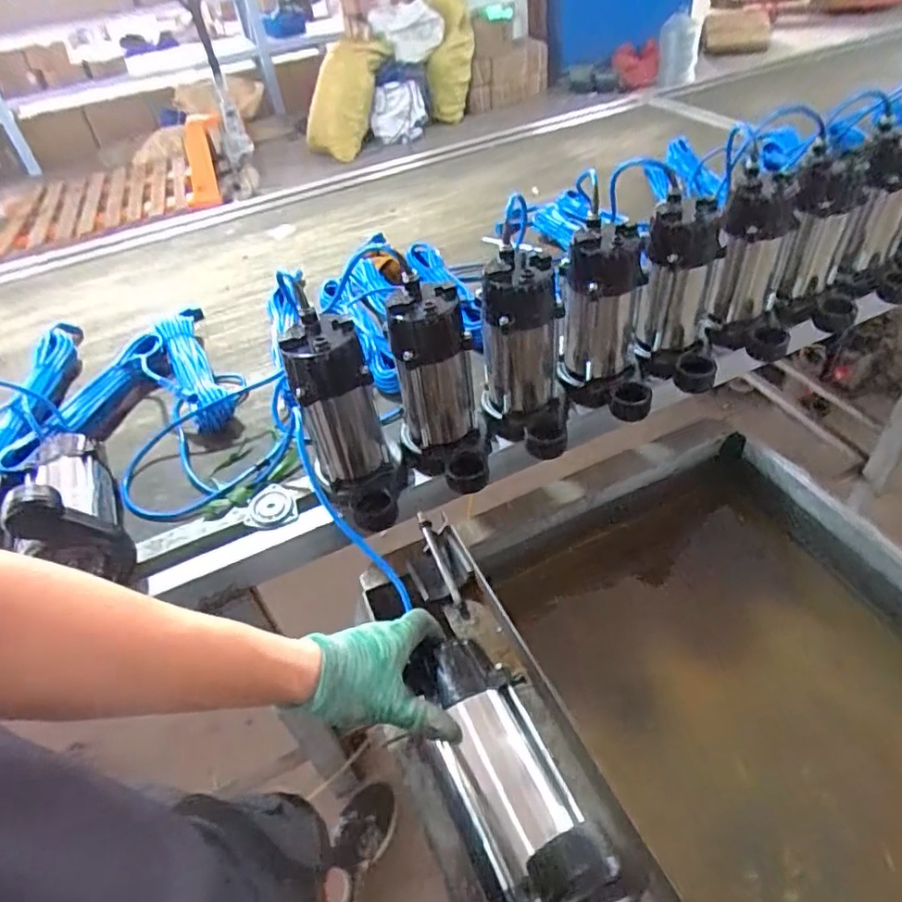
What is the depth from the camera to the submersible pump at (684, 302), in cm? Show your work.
Opposite edges: (682, 192), (675, 385)
True span parallel to the image plane ≈ 27.0 cm
Span in the image = √((682 - 675)² + (385 - 192)²) = 193 px
Focal length ≈ 610 px
Distance from the camera = focal length × true span / span in the image = 610 × 27.0 / 193 = 85.3 cm
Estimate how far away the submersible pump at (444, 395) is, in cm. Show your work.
Opposite edges: (415, 276), (452, 489)
True span parallel to the image plane ≈ 27.0 cm
Span in the image = √((452 - 415)² + (489 - 276)²) = 216 px
Distance from the camera = focal length × true span / span in the image = 610 × 27.0 / 216 = 76.2 cm
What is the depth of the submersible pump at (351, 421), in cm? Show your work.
Opposite edges: (304, 312), (383, 531)
True span parallel to the image plane ≈ 28.0 cm
Span in the image = √((383 - 304)² + (531 - 312)²) = 233 px
Distance from the camera = focal length × true span / span in the image = 610 × 28.0 / 233 = 73.3 cm
